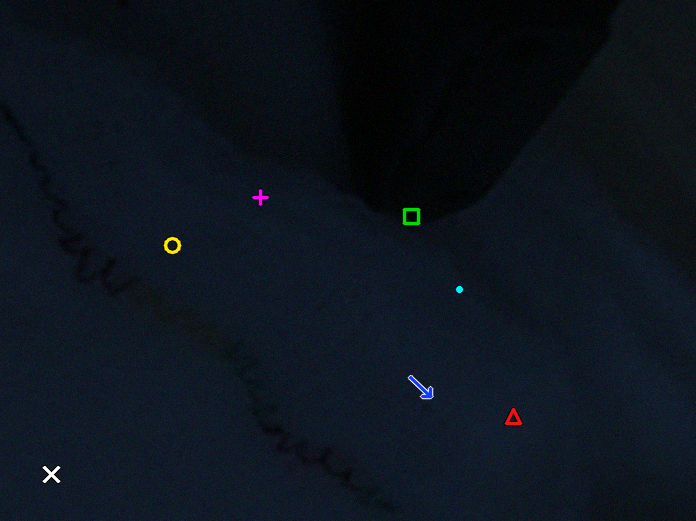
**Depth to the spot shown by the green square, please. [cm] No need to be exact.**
Maybe 9 cm.

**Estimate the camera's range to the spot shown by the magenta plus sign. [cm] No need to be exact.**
About 9 cm.

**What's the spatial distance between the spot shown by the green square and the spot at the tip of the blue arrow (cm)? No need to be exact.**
roughly 2 cm

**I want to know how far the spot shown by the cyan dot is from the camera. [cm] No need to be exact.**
Maybe 9 cm.

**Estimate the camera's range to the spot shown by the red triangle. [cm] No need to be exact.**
10 cm, roughly.

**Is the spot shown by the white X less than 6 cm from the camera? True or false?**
false

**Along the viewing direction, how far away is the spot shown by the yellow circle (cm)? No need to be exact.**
The camera is 9 cm from the spot shown by the yellow circle.

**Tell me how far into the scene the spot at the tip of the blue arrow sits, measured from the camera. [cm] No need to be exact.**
10 cm from the camera.

